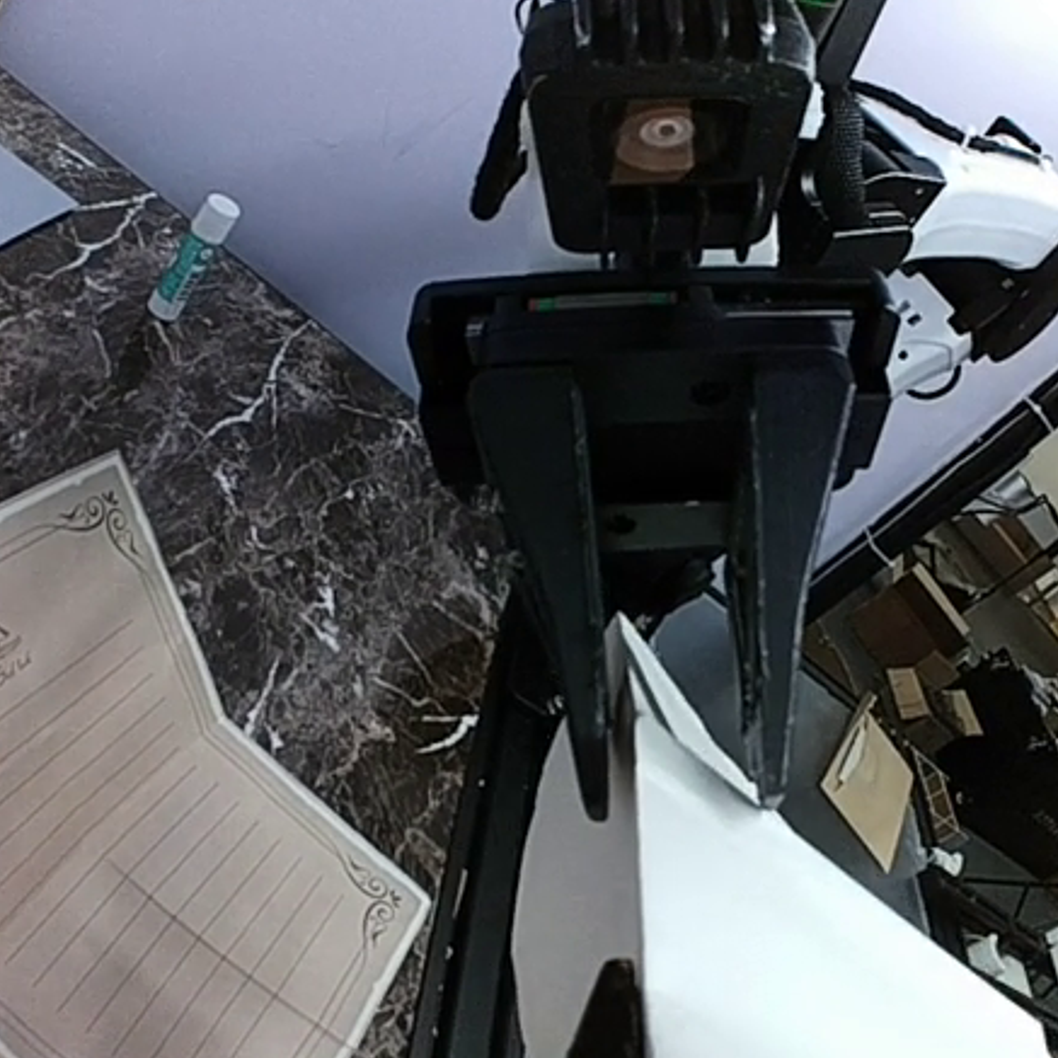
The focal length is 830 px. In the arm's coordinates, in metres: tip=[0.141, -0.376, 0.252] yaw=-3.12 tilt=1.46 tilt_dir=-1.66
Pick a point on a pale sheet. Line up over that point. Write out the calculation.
Pale sheet: pixel (127, 901)
Going straight down, the gripper lands: below the picture
Gap right in the picture: about -0.037 m
Gap up in the picture: about 0.092 m
Picture right, in the arm's axes = (cos(yaw), sin(yaw)) = (cos(-3.12), sin(-3.12)) = (-1.000, -0.022)
Picture up, in the arm's axes = (-sin(yaw), cos(yaw)) = (0.022, -1.000)
Move = gap right * picture right + gap up * picture up = -0.037 * (-1.000, -0.022) + 0.092 * (0.022, -1.000) = (0.039, -0.091) m
Target = tip + move = (0.141, -0.376) + (0.039, -0.091) = (0.180, -0.467) m
Distance to move = sqrt(0.039^2 + (-0.091)^2) = 0.099 m
Already lined up (within 0.02 m)? 0.099 >= 0.02, so no
